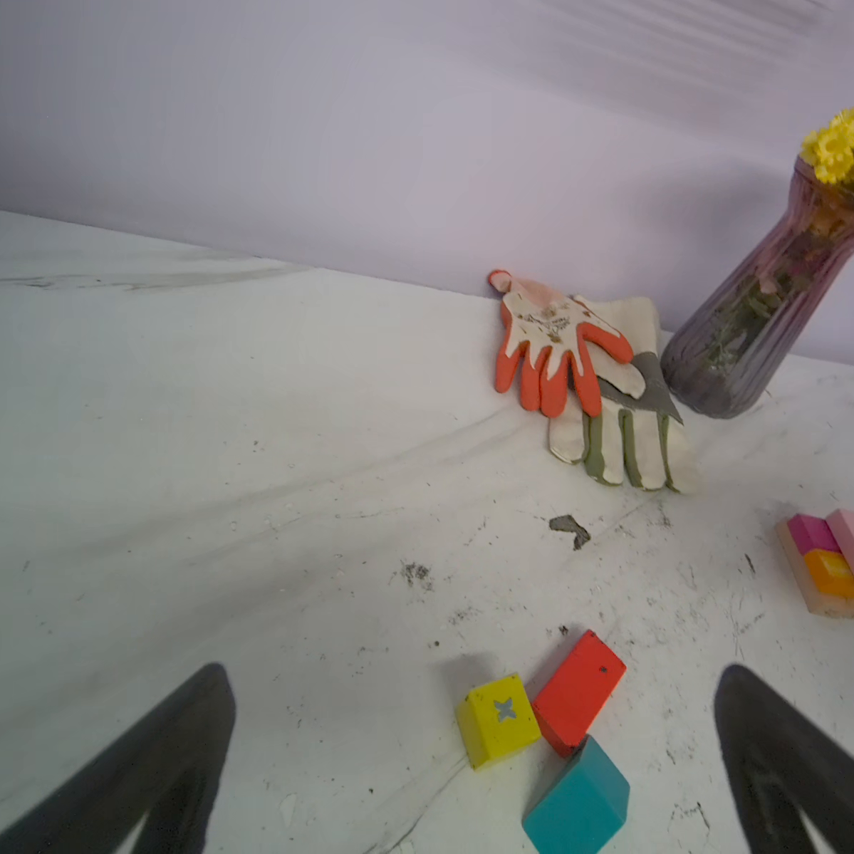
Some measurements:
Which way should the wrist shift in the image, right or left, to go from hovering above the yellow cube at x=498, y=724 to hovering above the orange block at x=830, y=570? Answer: right
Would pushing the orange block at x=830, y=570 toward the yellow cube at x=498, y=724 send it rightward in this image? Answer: no
